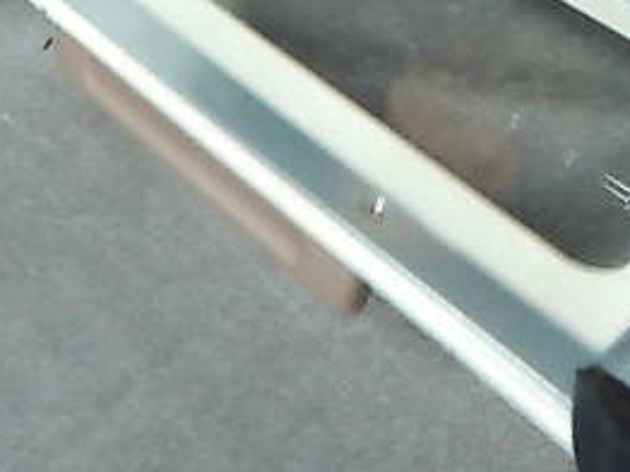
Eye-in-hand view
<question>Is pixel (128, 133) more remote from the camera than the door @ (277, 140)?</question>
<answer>Yes.</answer>
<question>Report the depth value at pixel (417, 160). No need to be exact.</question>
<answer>295 mm.</answer>
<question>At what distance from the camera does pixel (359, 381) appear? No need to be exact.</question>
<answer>353 mm.</answer>
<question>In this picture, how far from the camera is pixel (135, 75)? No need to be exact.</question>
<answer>312 mm.</answer>
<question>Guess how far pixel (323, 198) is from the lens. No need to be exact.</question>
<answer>283 mm.</answer>
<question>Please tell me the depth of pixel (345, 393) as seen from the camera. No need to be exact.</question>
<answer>352 mm.</answer>
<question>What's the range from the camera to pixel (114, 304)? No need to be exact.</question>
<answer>381 mm.</answer>
